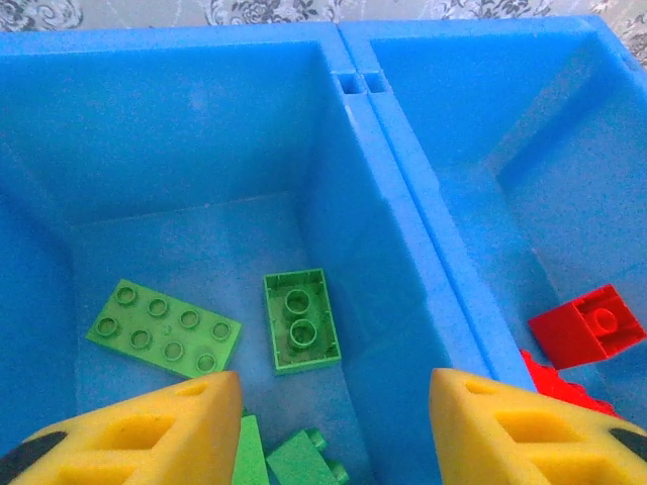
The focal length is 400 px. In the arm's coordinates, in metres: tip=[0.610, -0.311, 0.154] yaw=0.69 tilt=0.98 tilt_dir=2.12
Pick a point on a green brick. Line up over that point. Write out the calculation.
Green brick: at (297, 464)
Where the gripper would land: (284, 431)
Gap right in the picture ≈ 0.004 m
Gap up in the picture ≈ -0.015 m
Picture right, in the arm's axes = (cos(yaw), sin(yaw)) = (cos(0.69), sin(0.69)) = (0.771, 0.637)
Picture up, in the arm's axes = (-sin(yaw), cos(yaw)) = (-0.637, 0.771)
Move = gap right × picture right + gap up × picture up = 0.004 × (0.771, 0.637) + (-0.015) × (-0.637, 0.771) = (0.013, -0.009) m
New position = tip + move = (0.610, -0.311) + (0.013, -0.009) = (0.623, -0.320) m
Length of the move = √(0.013² + (-0.009)²) = 0.016 m
Lined up to begin with (within 0.02 m)? 0.016 < 0.02, so yes
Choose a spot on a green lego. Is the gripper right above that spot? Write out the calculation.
Green lego: at (145, 323)
Where the gripper would land: (284, 431)
Gap right in the picture ≈ -0.070 m
Gap up in the picture ≈ 0.042 m
Picture right, in the arm's axes = (cos(yaw), sin(yaw)) = (cos(0.69), sin(0.69)) = (0.771, 0.637)
Picture up, in the arm's axes = (-sin(yaw), cos(yaw)) = (-0.637, 0.771)
Move = gap right × picture right + gap up × picture up = -0.070 × (0.771, 0.637) + 0.042 × (-0.637, 0.771) = (-0.081, -0.012) m
New position = tip + move = (0.610, -0.311) + (-0.081, -0.012) = (0.529, -0.323) m
Length of the move = √((-0.081)² + (-0.012)²) = 0.082 m
Lined up (within 0.02 m)? 0.082 ≥ 0.02, so no
